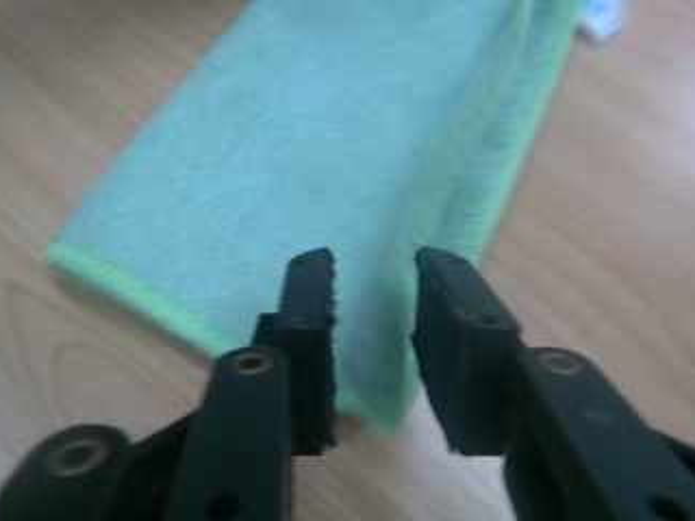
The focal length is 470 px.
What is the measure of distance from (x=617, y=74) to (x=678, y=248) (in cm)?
8.0

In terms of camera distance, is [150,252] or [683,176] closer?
[150,252]

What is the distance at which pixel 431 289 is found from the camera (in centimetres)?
9.3

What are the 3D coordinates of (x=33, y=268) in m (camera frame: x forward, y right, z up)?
(0.150, -0.102, -0.002)

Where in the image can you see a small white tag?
(604, 18)

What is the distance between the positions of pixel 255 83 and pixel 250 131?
0.024 metres

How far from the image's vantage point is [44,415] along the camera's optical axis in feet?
0.427

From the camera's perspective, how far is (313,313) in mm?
79

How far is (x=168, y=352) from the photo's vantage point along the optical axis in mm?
140

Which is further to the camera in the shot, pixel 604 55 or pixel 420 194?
pixel 604 55

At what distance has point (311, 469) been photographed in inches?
5.03

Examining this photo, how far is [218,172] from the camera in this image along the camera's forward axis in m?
0.165

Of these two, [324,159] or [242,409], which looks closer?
[242,409]

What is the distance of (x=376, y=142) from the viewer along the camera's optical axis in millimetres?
175

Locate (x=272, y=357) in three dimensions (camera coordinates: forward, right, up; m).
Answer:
(0.071, -0.011, -0.015)

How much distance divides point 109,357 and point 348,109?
12.0 centimetres

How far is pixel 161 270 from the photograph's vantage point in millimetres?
149

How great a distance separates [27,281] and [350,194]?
4.31 inches
